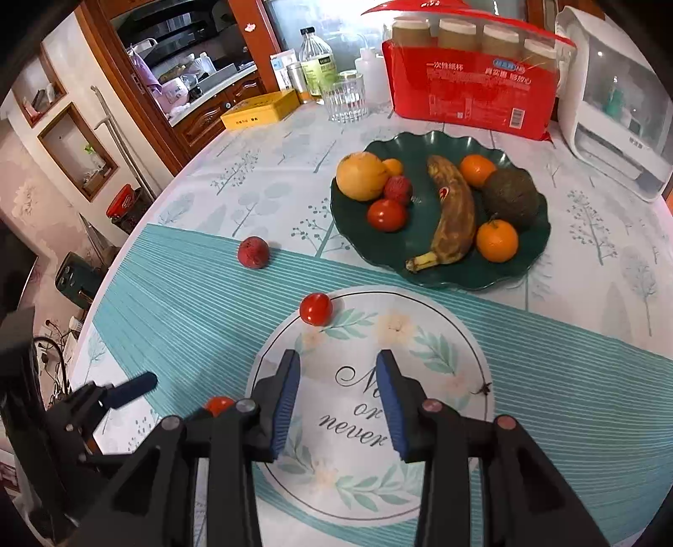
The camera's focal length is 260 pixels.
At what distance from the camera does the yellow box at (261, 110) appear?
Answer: ~17.7 inches
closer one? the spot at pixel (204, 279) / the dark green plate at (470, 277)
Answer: the dark green plate at (470, 277)
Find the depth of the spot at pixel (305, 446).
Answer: ~6.8 inches
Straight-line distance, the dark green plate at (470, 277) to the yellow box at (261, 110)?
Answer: ~21.3 inches
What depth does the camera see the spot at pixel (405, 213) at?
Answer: ~9.1 inches
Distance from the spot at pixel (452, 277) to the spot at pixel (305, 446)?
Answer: ~7.0 inches
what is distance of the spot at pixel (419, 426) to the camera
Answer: ~2.9 inches
